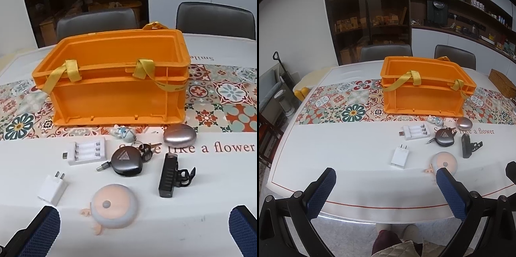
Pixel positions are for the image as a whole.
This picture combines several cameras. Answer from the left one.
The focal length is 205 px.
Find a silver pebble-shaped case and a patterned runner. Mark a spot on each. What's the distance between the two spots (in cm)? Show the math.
Silver pebble-shaped case: at (179, 135), depth ≈ 37.1 cm
Patterned runner: at (241, 107), depth ≈ 45.1 cm
Offset in the image plane ≈ 18.7 cm
Depth offset = 45.1 − 37.1 = 8.0 cm
Total distance = √(offset in the image plane² + depth offset²) = √(18.7² + 8.0²) = 20.3 cm
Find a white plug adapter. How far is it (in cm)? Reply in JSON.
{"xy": [52, 188], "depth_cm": 31.9}
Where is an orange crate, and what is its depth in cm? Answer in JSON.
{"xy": [118, 87], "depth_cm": 36.1}
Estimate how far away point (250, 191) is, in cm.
31.9
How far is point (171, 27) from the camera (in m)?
1.130
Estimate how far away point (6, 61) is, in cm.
138.1
